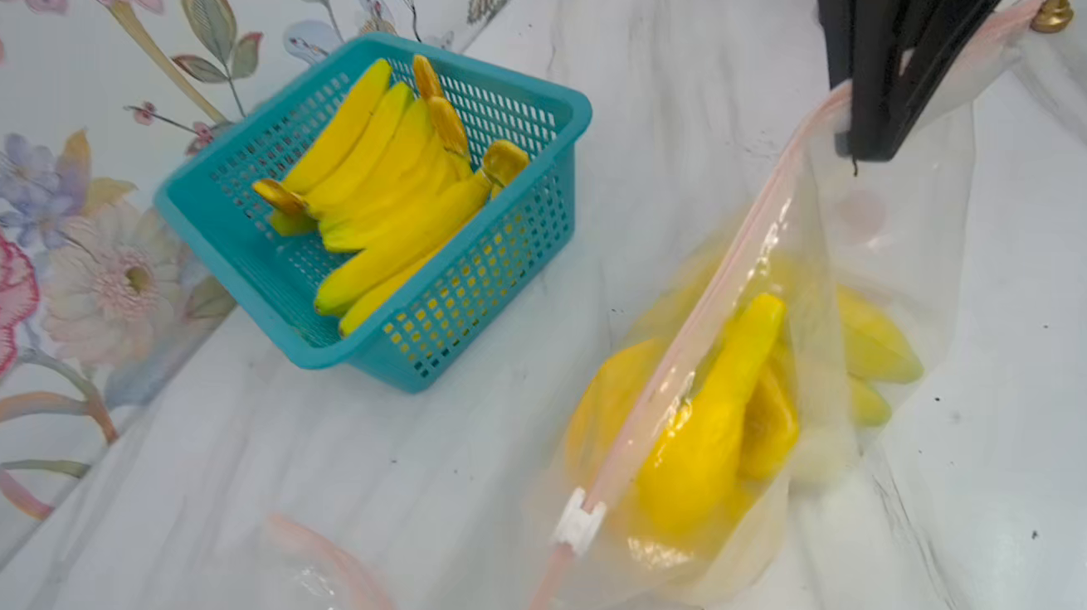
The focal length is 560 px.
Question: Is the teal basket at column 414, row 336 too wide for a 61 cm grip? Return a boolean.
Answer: false

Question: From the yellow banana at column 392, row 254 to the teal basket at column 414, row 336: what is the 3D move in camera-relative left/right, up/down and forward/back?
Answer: right 2.9 cm; down 5.8 cm; back 4.2 cm

